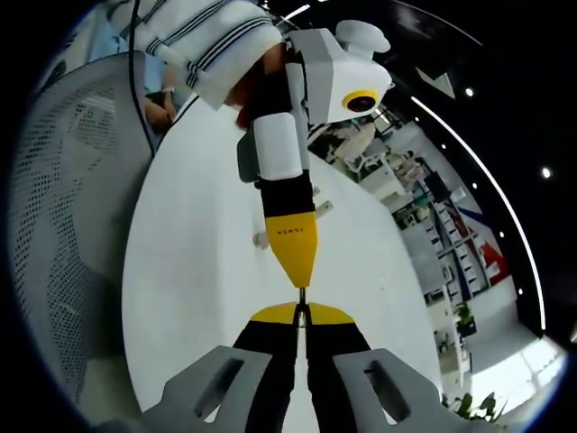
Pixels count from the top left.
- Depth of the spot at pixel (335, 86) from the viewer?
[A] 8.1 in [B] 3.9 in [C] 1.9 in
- B
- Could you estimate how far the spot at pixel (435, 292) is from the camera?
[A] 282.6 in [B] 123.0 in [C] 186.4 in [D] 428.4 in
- B
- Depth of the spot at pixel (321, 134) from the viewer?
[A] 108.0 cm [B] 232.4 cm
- B
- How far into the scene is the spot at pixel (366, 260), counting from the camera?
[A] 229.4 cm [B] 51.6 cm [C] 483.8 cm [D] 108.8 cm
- B
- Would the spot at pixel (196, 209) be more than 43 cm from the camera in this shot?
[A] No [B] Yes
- A
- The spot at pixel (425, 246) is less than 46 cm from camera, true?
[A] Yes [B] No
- B
